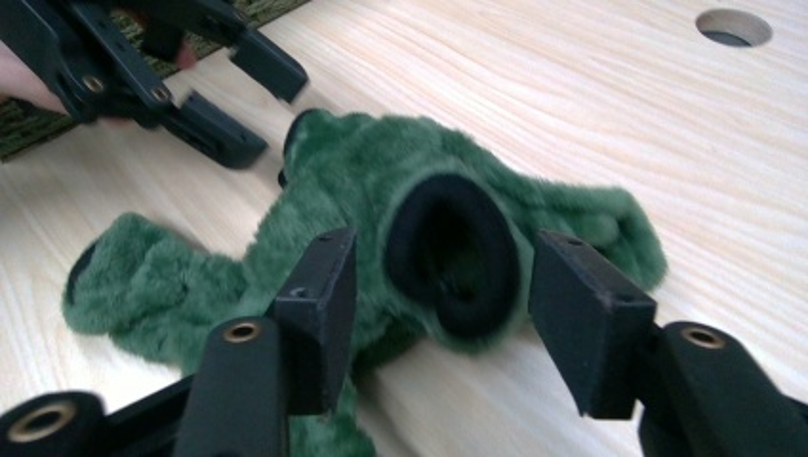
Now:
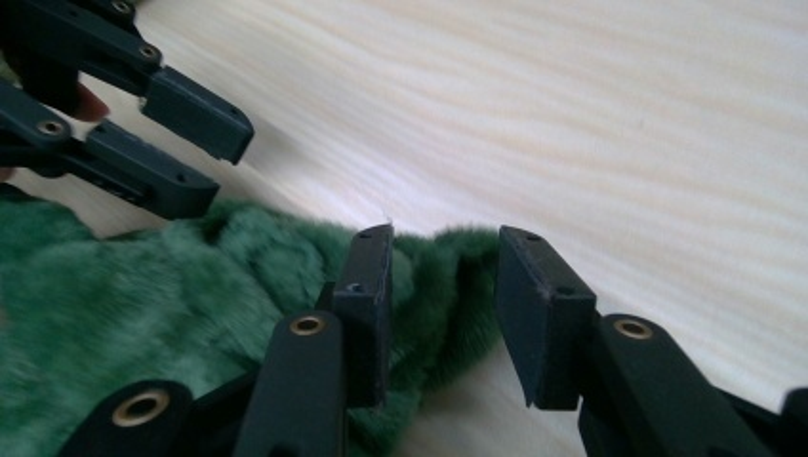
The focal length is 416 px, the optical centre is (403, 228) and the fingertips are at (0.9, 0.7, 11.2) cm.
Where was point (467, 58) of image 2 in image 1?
[572, 85]
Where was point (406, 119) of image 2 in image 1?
[524, 125]
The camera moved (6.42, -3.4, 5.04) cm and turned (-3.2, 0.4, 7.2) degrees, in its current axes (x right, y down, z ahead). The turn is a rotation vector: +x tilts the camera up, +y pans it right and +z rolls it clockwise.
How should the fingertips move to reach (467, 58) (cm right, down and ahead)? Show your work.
Same point in image 1: (572, 85)
Lens distortion: small
Corrected for the turn = (572, 85) rotated by (3.2, -0.4, -7.2) degrees = (551, 38)
Disparity in x = 551 - 467 = 84 px
Pixels from centre = 551 - 403 = 148 px
Depth = (focal length × move right - pixels from centre × move ahead) / disparity = (416 × 6.42 - 148 × 5.04) / 84 = (2670.72 - 745.92) / 84 = 1924.8 / 84 = 22.9 cm
Right of the camera = (x - centre x) × depth / focal length = (467 - 403) × 22.9 / 416 = 3.5 cm
Down from the camera = (y - centre y) × depth / focal length = (58 - 228) × 22.9 / 416 = -9.4 cm
Offset = (right, down, depth) - fingertips = (3.5, -9.4, 22.9) - (0.9, 0.7, 11.2) = (2.6, -10.1, 11.7) cm
Between the fingers? no
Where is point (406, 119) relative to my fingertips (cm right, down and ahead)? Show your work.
Same point in image 1: (524, 125)
Lens distortion: small
Corrected for the turn = (524, 125) rotated by (3.2, -0.4, -7.2) degrees = (507, 86)
Disparity in x = 507 - 406 = 101 px
Pixels from centre = 507 - 403 = 104 px
Depth = (focal length × move right - pixels from centre × move ahead) / disparity = (416 × 6.42 - 104 × 5.04) / 101 = (2670.72 - 524.16) / 101 = 2146.56 / 101 = 21.3 cm
Right of the camera = (x - centre x) × depth / focal length = (406 - 403) × 21.3 / 416 = 0.2 cm
Down from the camera = (y - centre y) × depth / focal length = (119 - 228) × 21.3 / 416 = -5.6 cm
Offset = (right, down, depth) - fingertips = (0.2, -5.6, 21.3) - (0.9, 0.7, 11.2) = (-0.7, -6.3, 10.1) cm
Between the fingers? no
